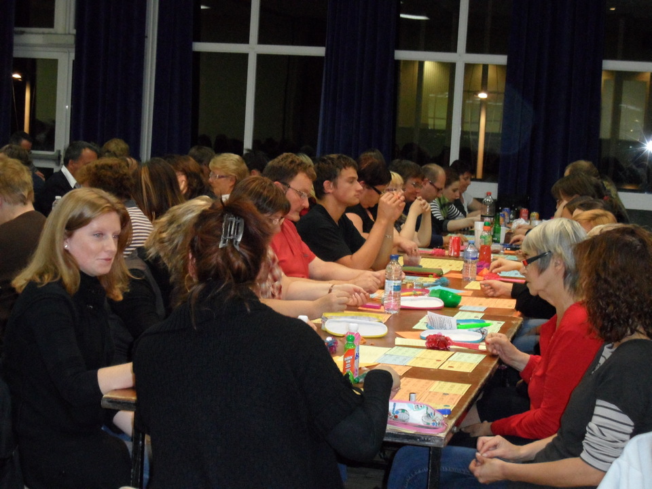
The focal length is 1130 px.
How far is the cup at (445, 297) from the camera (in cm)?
436.1
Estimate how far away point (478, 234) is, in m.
7.194
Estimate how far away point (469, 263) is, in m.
5.269
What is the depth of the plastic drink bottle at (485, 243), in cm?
606.1
